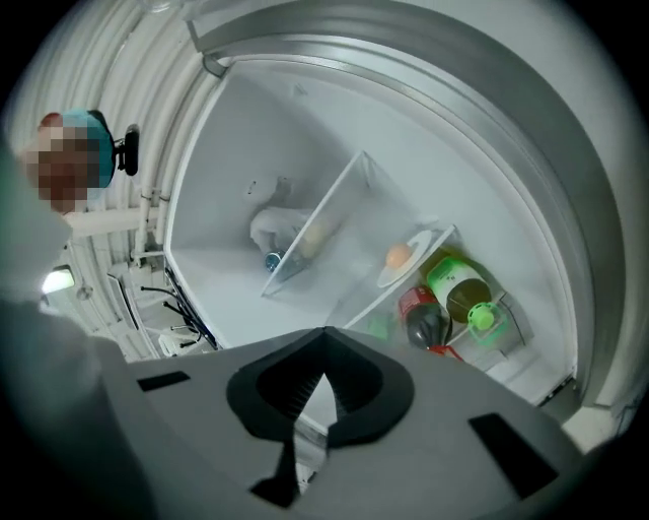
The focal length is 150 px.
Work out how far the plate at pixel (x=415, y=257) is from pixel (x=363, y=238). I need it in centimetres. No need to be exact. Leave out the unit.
29
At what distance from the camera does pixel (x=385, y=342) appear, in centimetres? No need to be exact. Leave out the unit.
8
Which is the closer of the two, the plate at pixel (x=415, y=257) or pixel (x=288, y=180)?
plate at pixel (x=415, y=257)
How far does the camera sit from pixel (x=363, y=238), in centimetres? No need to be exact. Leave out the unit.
53
